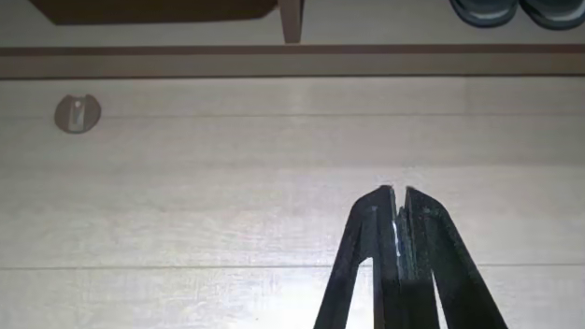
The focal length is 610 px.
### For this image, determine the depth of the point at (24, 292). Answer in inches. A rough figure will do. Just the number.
28

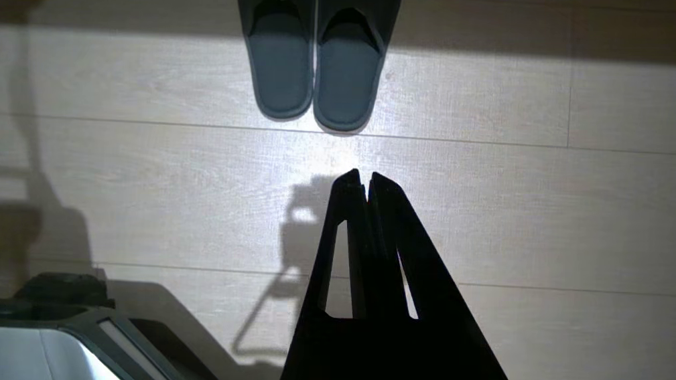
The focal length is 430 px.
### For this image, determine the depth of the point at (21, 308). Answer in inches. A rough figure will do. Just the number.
15

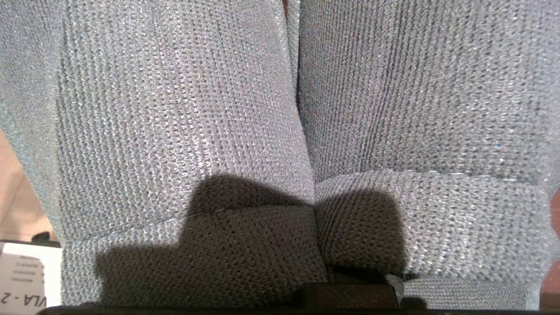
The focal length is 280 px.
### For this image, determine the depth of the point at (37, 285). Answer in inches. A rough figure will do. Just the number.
15

